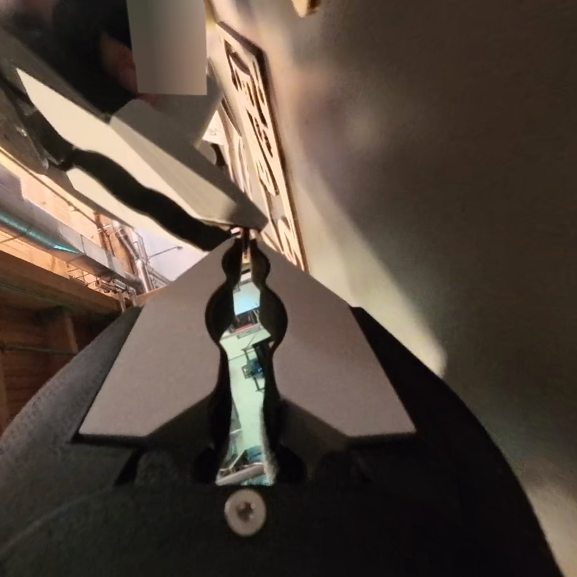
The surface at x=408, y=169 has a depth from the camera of 6.8 cm.
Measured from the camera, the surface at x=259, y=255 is 12.1 cm away.
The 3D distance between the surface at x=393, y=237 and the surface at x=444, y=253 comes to 2.0 cm.
